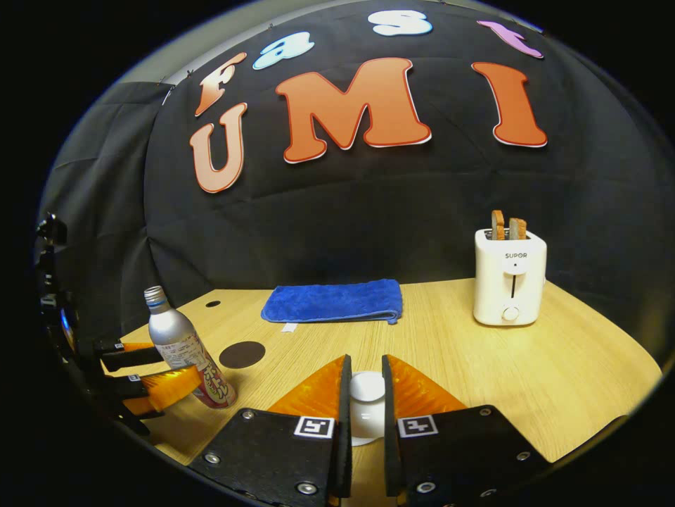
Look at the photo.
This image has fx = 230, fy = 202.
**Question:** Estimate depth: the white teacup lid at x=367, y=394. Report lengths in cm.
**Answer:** 10.4 cm

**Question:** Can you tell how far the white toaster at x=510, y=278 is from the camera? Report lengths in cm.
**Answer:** 26.7 cm

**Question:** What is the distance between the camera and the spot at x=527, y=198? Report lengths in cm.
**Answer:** 39.1 cm

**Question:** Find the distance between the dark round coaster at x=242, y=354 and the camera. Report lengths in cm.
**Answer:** 35.7 cm

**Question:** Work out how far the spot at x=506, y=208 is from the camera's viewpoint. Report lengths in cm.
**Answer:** 42.6 cm

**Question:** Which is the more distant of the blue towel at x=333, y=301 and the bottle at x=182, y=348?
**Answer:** the blue towel

